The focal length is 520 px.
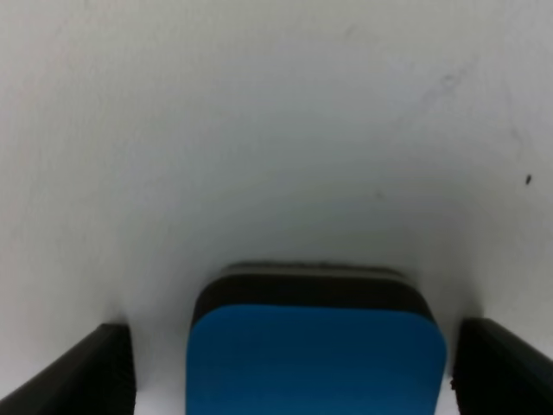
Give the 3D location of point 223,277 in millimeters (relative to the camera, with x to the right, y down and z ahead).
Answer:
(-11, 15, 112)

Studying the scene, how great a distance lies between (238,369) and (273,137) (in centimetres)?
4.6

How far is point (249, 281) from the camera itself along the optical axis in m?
0.11

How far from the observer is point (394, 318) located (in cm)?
10.1

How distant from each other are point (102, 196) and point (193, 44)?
36 millimetres

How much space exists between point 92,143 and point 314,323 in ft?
0.18

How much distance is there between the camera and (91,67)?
3.94 inches

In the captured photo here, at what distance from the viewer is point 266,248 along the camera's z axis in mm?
116

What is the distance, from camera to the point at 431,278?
12.1cm

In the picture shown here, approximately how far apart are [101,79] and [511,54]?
0.08 meters

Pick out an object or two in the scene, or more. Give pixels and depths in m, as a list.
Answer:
- block [314,356]: 0.102 m

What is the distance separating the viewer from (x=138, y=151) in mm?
106

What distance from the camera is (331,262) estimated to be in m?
0.12

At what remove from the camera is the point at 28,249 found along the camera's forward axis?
11.2 cm

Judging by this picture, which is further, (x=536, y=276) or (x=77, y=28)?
(x=536, y=276)

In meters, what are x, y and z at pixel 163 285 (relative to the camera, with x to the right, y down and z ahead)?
(-0.025, 0.018, 0.117)
